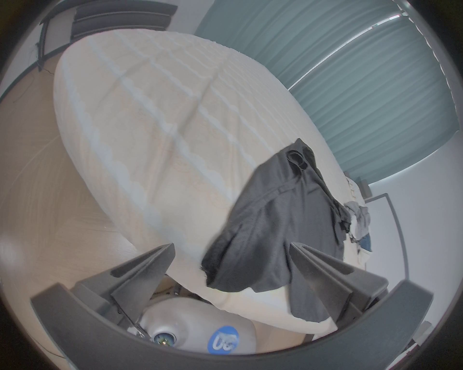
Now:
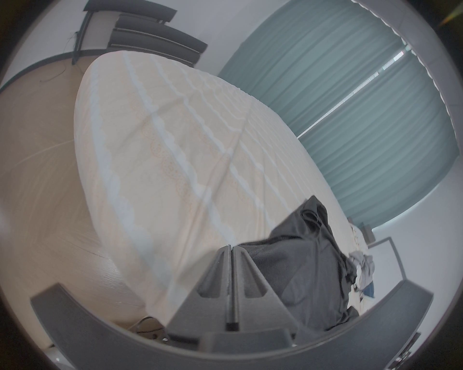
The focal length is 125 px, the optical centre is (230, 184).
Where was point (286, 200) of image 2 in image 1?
[265, 139]
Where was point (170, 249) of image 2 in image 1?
[143, 175]
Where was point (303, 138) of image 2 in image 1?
[294, 90]
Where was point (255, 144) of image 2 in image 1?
[230, 90]
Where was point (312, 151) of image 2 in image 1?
[305, 104]
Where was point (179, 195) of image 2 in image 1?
[149, 133]
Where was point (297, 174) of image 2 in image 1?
[282, 119]
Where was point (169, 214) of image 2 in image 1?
[141, 148]
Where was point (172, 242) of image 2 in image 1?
[144, 169]
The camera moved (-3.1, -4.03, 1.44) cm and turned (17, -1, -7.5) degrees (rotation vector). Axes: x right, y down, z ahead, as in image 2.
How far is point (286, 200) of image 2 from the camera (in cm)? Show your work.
Match in image 1: (265, 139)
Lens distortion: small
With the camera's turn undone = (265, 139) rotated by (-17, 1, 7.5) degrees = (268, 182)
Shift in x = 268 - 286 = -18 px
Pixels from centre = 268 - 230 = 38 px
Depth = (focal length * move right - pixels from centre * move ahead) / shift = (125 * (-3.1) - 38 * 1.44) / (-18) = (-387.5 - 54.72) / (-18) = -442.22 / (-18) = 24.6 cm
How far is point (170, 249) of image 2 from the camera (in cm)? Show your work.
Match in image 1: (143, 175)
Lens distortion: too large to triangulate
Depth by eye ~ 8.7 cm
